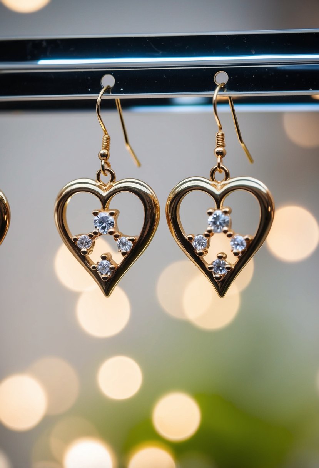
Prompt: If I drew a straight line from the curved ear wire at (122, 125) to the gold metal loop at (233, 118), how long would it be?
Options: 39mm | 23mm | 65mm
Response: 23mm

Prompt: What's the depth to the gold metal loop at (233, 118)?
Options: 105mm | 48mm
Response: 105mm

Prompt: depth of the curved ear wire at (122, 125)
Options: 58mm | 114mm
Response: 114mm

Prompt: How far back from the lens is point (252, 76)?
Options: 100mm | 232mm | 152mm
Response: 100mm

